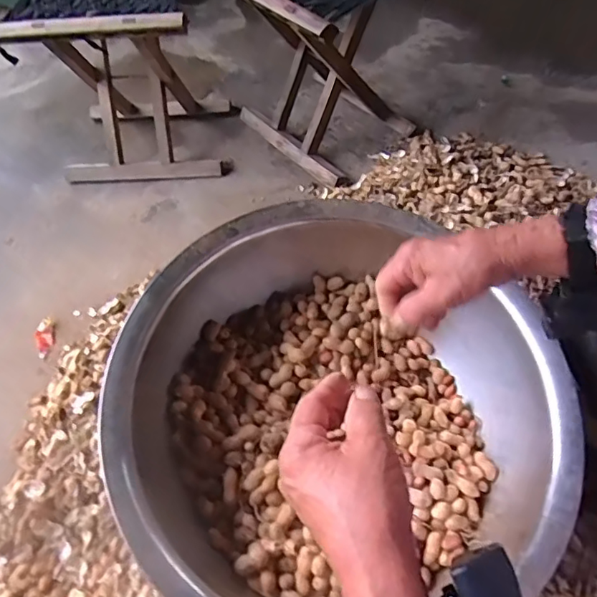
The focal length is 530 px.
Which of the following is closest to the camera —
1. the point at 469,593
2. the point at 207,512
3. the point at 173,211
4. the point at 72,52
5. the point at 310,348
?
the point at 469,593

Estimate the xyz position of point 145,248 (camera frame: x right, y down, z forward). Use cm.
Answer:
(-27.8, -9.5, 97.7)

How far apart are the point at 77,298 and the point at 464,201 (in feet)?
2.185

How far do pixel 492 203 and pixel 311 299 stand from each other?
340 mm

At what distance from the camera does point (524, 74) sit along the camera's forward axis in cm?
106.6

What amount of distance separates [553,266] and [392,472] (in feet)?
0.685

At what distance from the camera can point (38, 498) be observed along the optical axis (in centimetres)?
70.5

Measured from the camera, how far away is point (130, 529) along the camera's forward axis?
0.466 m

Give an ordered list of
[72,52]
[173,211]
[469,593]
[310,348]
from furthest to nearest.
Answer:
[173,211] → [72,52] → [310,348] → [469,593]

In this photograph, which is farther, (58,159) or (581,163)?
(58,159)

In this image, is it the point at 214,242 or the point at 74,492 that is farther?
the point at 74,492

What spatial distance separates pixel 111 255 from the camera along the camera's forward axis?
3.185 feet

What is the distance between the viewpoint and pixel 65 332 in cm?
89.1

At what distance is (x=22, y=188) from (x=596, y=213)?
41.62 inches

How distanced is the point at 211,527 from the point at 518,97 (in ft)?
3.202

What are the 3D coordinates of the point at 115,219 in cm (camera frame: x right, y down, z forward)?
(-34.8, -15.4, 101.8)

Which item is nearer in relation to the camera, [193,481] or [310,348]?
[193,481]

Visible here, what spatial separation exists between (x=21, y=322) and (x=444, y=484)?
0.714 m

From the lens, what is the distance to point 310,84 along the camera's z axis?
1.177 metres

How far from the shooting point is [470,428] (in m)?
0.638

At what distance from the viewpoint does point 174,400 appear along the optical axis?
0.623 meters

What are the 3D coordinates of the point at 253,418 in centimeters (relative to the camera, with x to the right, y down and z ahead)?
(-5.0, 13.4, 61.8)

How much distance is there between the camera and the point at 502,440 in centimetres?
60.4
